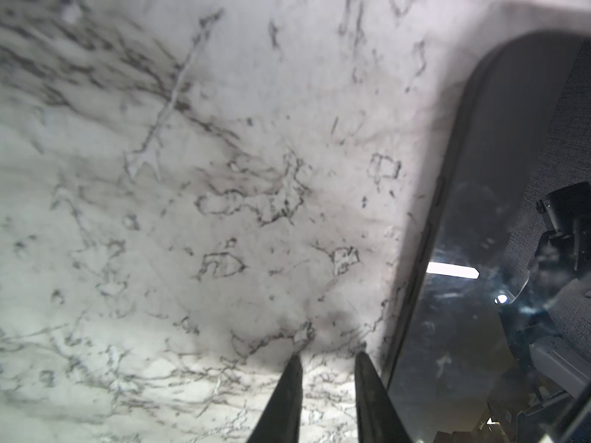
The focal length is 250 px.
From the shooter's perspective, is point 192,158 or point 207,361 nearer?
point 192,158

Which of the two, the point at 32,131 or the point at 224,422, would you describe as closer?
the point at 32,131

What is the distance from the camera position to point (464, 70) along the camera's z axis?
5.5cm

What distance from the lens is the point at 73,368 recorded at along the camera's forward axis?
0.106 m

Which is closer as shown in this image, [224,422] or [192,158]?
[192,158]

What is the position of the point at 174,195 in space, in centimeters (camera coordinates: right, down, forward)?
(-3.3, -0.7, 7.6)

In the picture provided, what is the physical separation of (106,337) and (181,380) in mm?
31

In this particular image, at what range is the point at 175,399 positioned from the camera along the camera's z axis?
0.356 feet

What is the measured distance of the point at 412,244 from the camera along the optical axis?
0.238 feet

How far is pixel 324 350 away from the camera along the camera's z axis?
0.092 metres

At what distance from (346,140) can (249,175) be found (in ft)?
0.092

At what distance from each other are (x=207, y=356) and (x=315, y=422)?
5.5 centimetres

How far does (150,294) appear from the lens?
89 mm

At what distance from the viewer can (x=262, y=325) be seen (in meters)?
0.090

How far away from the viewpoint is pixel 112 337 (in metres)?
0.098

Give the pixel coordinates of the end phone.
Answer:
(500,230)

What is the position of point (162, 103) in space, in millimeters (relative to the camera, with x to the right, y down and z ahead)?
(-32, -27, 67)
